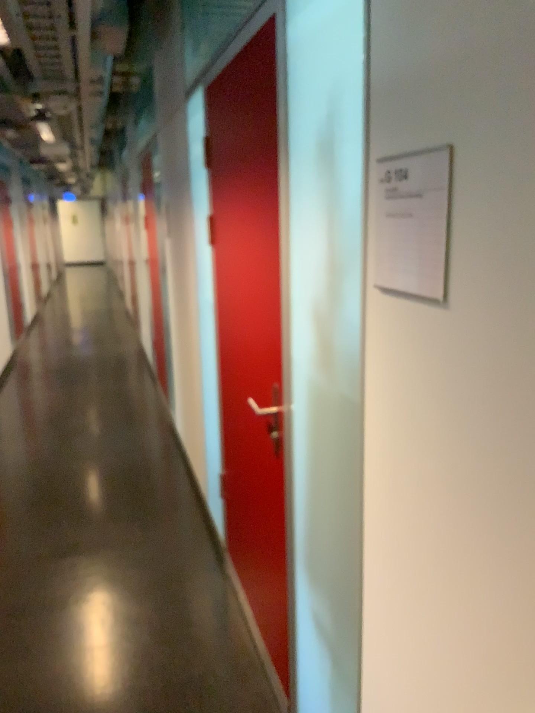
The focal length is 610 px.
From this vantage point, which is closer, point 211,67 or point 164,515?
point 211,67

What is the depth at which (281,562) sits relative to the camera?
187 cm

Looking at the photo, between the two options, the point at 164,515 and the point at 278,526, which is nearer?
the point at 278,526

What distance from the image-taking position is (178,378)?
11.4 feet

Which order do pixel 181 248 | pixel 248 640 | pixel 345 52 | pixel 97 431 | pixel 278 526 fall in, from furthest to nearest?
pixel 97 431, pixel 181 248, pixel 248 640, pixel 278 526, pixel 345 52

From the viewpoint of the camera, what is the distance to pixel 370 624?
1.24m

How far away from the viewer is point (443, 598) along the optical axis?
93 centimetres

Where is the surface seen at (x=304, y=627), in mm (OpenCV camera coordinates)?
(105, 781, 1698)

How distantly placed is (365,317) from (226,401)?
1402 mm

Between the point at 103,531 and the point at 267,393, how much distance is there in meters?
1.77

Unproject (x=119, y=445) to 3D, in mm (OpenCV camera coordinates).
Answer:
(-1063, 704, 4391)

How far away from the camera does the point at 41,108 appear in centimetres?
367

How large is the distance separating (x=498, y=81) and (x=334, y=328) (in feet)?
2.15

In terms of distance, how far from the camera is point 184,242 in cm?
311

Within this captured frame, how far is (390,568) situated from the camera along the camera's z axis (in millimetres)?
1110

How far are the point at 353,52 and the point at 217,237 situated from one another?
126cm

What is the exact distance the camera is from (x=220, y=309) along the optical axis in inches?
94.1

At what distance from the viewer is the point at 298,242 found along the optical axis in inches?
57.5

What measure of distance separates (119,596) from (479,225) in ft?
7.99

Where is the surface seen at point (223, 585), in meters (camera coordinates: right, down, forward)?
(-0.19, 1.06, 2.70)

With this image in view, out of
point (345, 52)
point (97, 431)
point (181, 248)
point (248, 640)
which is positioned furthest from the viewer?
point (97, 431)

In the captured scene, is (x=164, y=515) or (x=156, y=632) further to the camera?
(x=164, y=515)

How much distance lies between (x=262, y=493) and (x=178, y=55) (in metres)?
2.14
